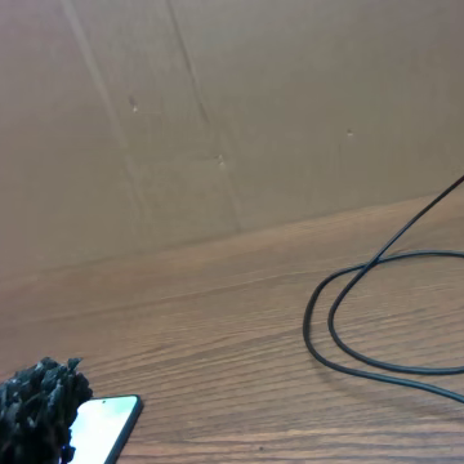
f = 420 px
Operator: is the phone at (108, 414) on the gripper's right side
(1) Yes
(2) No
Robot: (2)
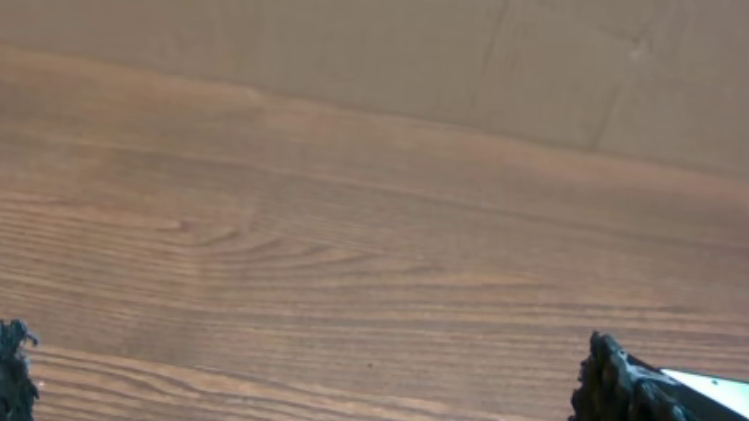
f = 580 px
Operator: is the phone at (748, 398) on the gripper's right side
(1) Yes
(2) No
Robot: (1)
